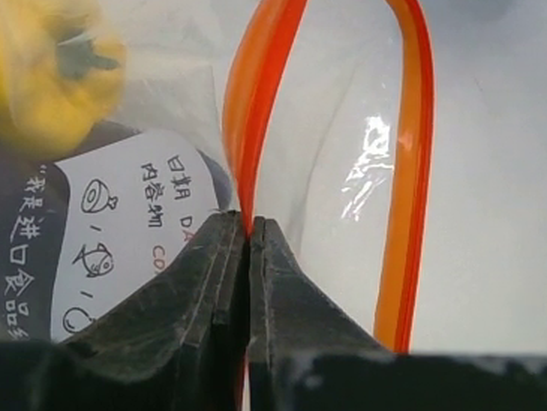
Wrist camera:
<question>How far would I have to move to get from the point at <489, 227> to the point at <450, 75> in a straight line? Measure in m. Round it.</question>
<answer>0.12</answer>
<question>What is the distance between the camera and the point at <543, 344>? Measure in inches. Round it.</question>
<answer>19</answer>
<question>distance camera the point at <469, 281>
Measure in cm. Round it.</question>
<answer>47</answer>
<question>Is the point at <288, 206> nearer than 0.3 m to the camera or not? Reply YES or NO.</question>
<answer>NO.</answer>
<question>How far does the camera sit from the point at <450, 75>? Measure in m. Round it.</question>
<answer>0.52</answer>
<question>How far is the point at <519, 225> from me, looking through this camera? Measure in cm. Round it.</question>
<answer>51</answer>
